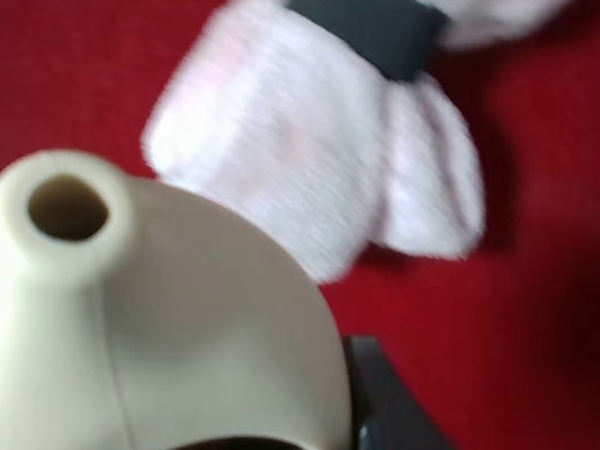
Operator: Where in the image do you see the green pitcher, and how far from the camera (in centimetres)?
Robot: Not in view
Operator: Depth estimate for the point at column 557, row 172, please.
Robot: About 27.4 cm
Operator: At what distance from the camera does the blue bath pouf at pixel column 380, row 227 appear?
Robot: Not found
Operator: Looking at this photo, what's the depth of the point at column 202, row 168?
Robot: About 22.0 cm
